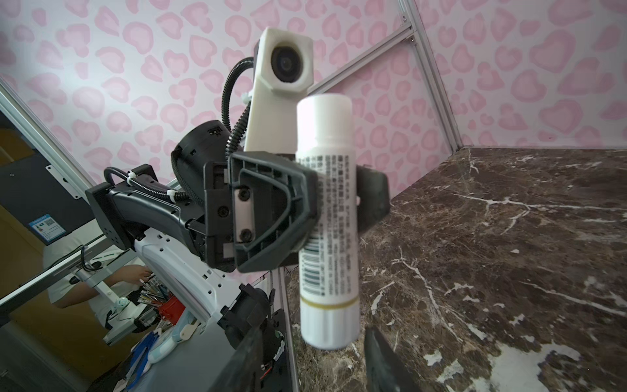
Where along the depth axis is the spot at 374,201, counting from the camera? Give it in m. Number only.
0.084

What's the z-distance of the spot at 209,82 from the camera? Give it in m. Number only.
0.624

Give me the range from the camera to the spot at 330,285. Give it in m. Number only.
0.082

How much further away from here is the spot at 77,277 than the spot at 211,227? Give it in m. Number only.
0.546

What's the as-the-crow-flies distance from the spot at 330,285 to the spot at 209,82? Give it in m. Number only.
0.704

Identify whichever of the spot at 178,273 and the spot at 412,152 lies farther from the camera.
spot at 412,152

